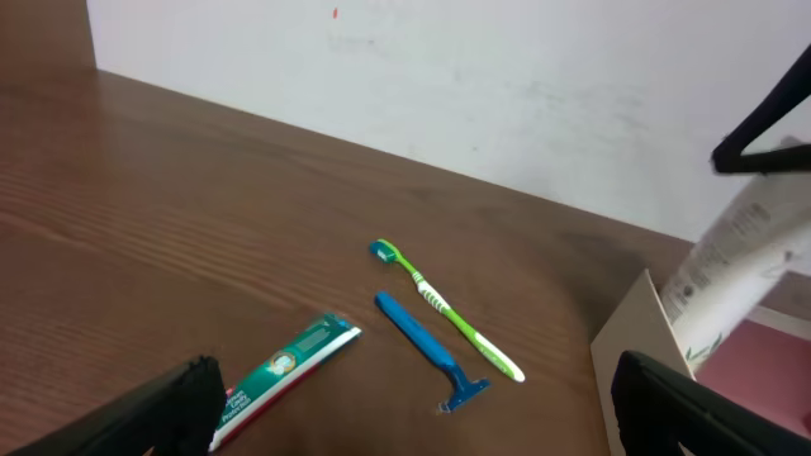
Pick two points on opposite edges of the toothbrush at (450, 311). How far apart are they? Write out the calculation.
True size ≈ 18.2 cm
Endpoints: (375, 241), (523, 379)
Size in pixels = √((523 - 375)² + (379 - 241)²) = 202 px
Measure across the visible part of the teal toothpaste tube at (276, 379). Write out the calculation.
True size ≈ 2.2 cm
Endpoints: (263, 363), (286, 391)
Size in pixels = √((286 - 263)² + (391 - 363)²) = 36 px
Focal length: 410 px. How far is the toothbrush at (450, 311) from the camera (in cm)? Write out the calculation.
Depth = focal length · true size / size in pixels = 410 · 18.2 / 202 = 36.9 cm
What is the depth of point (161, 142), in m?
0.487
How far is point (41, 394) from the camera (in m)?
0.226
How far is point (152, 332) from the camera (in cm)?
27.5
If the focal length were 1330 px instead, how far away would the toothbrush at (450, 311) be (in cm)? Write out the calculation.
Depth = focal length · true size / size in pixels = 1330 · 18.2 / 202 = 119.8 cm
